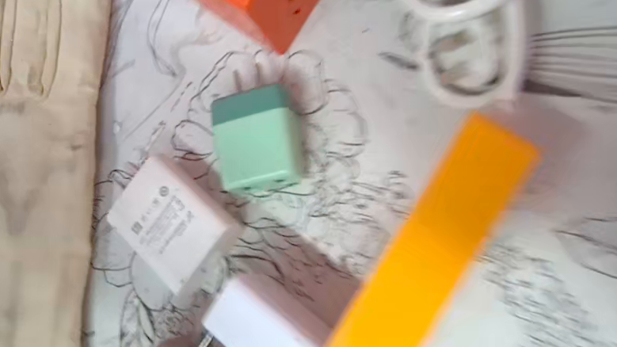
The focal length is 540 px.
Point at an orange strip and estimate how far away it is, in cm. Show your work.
Position in the image: (383, 331)
Edges: (367, 280), (435, 322)
Size in pixels = √((435 - 367)² + (322 - 280)²) = 80 px
Real size ≈ 3.0 cm
Depth = focal length · real size / size in pixels = 540 · 3.0 / 80 = 20.2 cm
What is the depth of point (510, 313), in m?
0.246
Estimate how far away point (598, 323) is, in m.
0.235
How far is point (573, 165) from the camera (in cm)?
24.7
